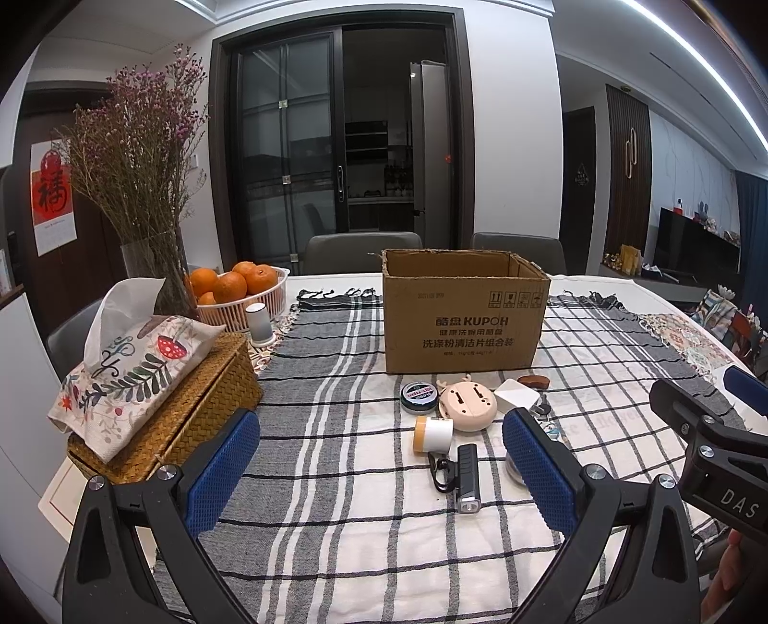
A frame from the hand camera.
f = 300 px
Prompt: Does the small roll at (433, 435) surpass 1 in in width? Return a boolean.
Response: True

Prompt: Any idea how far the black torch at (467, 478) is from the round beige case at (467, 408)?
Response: About 3.6 in

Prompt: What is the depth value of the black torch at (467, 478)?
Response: About 9.5 in

